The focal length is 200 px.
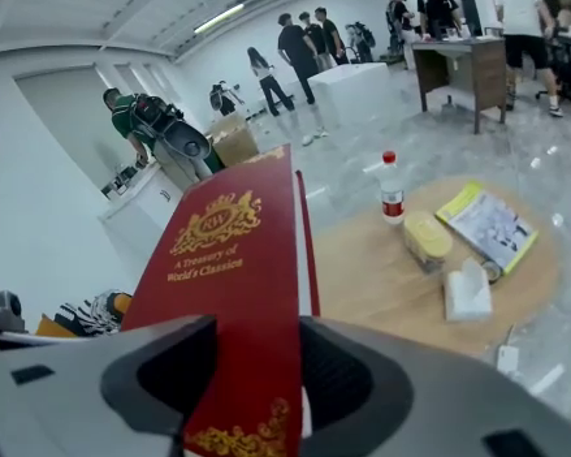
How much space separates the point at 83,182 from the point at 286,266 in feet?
6.82

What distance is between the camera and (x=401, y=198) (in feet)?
1.68

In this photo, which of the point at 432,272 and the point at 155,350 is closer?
the point at 155,350

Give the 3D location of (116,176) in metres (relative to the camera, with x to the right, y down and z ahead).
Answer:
(-1.667, -0.513, 1.486)

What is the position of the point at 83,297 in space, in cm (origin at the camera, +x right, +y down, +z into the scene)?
(-143.1, 53.0, 94.8)

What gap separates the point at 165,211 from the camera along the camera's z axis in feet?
5.00

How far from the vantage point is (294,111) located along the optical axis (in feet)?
12.12

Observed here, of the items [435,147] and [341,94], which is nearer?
[435,147]

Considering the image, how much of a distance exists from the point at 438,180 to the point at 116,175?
246.9 centimetres

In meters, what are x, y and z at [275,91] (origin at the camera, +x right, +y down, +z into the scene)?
(-0.153, -2.931, 3.683)

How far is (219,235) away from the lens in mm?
146

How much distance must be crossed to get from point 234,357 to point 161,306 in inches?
2.81

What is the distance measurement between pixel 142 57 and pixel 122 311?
14.993 ft

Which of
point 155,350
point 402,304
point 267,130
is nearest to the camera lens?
point 155,350

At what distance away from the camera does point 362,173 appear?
5.119 ft

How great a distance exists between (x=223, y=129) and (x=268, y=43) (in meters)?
3.08

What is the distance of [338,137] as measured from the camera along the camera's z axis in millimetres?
2149

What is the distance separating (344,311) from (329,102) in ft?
8.48

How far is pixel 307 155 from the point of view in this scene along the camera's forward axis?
2130mm

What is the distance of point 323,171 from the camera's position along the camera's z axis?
1.80m

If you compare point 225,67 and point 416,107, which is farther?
point 225,67

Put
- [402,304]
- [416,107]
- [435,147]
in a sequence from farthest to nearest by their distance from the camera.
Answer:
[416,107]
[435,147]
[402,304]

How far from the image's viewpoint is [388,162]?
0.46m
